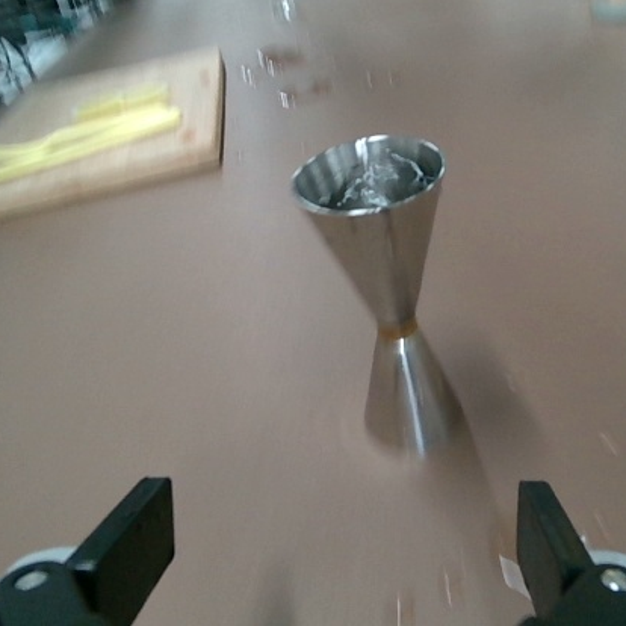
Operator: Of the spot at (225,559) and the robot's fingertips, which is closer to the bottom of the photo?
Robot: the spot at (225,559)
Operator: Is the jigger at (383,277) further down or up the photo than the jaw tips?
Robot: up
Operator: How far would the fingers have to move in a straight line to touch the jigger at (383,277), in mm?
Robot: 65
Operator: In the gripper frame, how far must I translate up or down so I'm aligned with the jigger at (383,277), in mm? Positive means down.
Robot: -58
